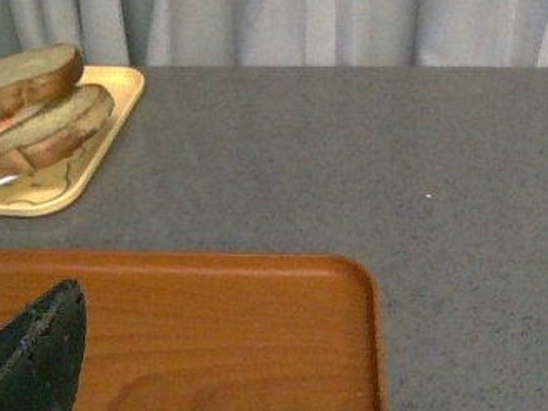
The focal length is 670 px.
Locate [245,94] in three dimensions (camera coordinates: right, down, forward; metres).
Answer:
(-0.027, -0.109, 0.641)

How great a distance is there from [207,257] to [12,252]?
0.136 metres

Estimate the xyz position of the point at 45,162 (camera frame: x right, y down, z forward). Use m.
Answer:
(-0.163, -0.032, 0.482)

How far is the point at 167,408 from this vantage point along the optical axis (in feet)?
1.203

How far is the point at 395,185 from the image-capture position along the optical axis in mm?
515

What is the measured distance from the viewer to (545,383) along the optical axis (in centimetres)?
37.0

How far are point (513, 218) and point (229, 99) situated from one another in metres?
0.289

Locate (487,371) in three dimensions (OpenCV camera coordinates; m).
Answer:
(0.121, 0.094, 0.377)

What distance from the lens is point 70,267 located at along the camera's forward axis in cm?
45.5

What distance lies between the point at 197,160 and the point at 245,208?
7.8 centimetres

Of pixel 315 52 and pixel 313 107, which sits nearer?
pixel 313 107

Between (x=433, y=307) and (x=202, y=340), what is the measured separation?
0.143 m

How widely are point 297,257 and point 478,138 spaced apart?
0.222m

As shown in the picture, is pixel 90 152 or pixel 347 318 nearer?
pixel 347 318

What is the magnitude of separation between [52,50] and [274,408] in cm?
33.8

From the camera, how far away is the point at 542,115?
589 millimetres

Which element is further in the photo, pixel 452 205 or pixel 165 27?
pixel 165 27

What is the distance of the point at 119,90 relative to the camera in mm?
647

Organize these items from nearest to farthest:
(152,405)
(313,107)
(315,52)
(152,405)
(313,107)
(315,52)

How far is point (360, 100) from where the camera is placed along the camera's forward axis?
2.049 ft

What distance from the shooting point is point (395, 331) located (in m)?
0.401

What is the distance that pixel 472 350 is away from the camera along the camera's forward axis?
1.275 ft

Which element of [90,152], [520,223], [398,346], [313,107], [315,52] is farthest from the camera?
[315,52]
